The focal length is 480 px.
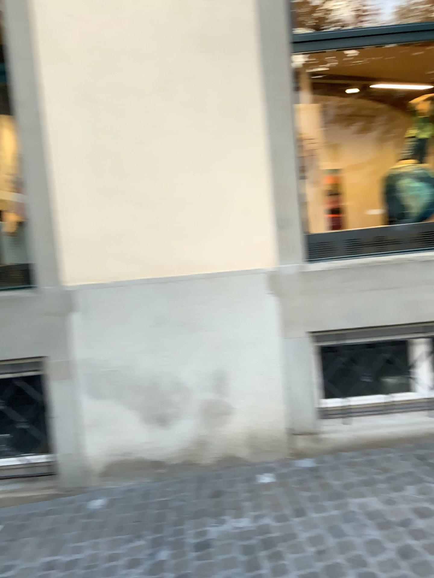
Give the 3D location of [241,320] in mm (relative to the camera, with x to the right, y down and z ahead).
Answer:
(155, 228, 2898)

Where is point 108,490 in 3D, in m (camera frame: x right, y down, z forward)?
(-0.66, 1.27, 2.94)

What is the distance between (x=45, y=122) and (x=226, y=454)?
229 centimetres

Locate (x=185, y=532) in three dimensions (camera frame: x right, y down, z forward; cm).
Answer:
(-15, 124, 238)

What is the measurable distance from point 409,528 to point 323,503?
1.41 feet

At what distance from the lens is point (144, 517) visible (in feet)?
8.51

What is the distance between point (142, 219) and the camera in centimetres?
289

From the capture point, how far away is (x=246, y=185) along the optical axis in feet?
9.32

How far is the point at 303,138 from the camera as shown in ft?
9.24

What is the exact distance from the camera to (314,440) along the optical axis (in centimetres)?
292

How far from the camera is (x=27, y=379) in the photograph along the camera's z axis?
127 inches

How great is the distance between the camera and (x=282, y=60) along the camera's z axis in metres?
2.77

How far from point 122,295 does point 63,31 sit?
5.22 ft

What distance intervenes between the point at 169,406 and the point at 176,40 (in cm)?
217

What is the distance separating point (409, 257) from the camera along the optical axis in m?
2.86

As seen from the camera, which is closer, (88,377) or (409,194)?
(88,377)

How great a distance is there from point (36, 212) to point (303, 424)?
7.25ft

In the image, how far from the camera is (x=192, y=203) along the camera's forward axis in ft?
9.40

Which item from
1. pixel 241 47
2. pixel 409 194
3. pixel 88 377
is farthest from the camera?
pixel 409 194

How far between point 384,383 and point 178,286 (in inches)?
56.7

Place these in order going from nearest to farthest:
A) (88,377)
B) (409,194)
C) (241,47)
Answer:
(241,47) < (88,377) < (409,194)

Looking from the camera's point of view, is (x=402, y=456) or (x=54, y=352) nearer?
(x=402, y=456)

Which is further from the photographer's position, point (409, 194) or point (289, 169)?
point (409, 194)
